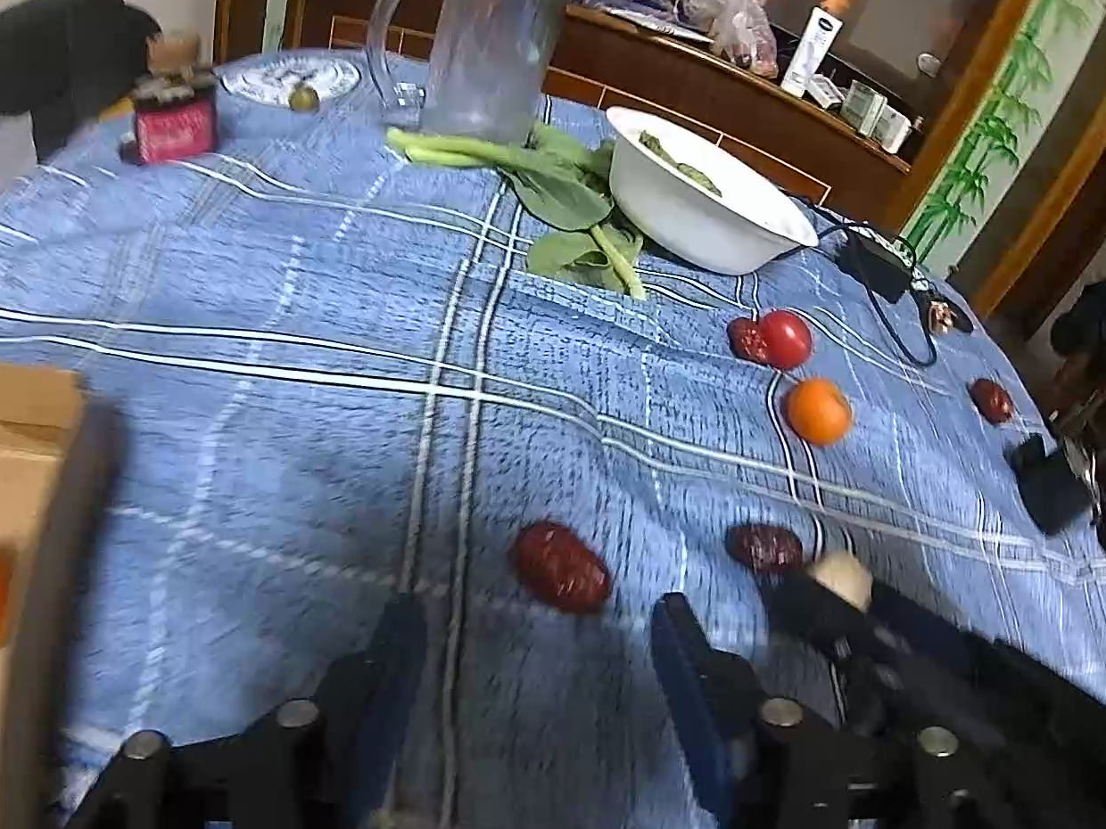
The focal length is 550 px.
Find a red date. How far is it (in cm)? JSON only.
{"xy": [553, 563], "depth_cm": 15.2}
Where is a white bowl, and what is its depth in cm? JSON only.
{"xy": [737, 230], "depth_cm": 26.7}
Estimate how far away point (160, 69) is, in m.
0.199
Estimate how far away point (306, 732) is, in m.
0.070
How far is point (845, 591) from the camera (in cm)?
16.5
